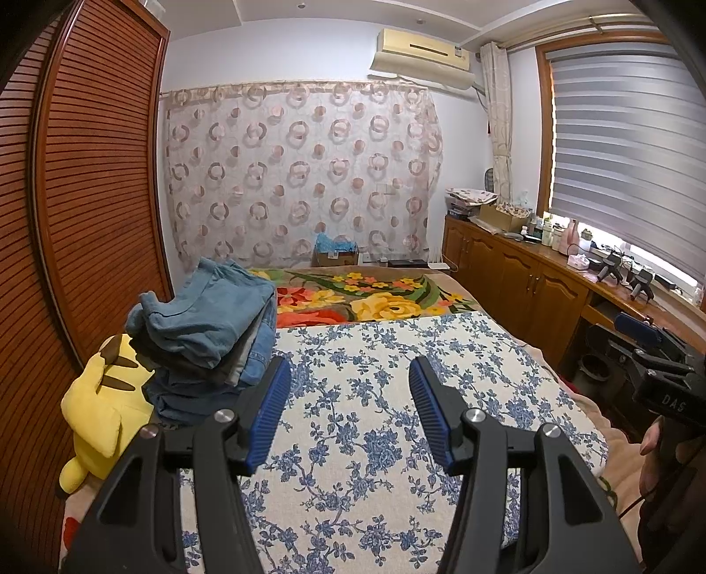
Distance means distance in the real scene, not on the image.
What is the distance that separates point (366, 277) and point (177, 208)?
162.5 cm

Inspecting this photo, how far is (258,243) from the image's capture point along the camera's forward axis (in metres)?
2.069

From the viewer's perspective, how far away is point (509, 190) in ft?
6.036

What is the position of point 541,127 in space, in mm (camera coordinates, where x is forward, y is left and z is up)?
(1357, -1419, 1235)

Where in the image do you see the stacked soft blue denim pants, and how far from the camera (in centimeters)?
(207, 326), 27.7 centimeters

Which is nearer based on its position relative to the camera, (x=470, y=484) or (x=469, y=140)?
(x=470, y=484)

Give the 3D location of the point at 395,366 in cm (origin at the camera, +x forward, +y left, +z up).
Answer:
(44.1, -7.4, -12.3)

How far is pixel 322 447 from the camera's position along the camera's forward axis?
296 mm

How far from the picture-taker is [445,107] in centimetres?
182.9

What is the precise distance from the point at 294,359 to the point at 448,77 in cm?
239.9

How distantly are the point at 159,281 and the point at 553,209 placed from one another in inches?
99.00

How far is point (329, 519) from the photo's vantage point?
207 millimetres

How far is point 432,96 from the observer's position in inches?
69.66

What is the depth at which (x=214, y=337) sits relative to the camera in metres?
0.275

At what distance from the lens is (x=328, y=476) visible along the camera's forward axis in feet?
0.845

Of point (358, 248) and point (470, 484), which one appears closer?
point (470, 484)

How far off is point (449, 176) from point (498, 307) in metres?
1.218

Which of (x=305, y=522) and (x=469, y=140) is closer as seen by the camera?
(x=305, y=522)
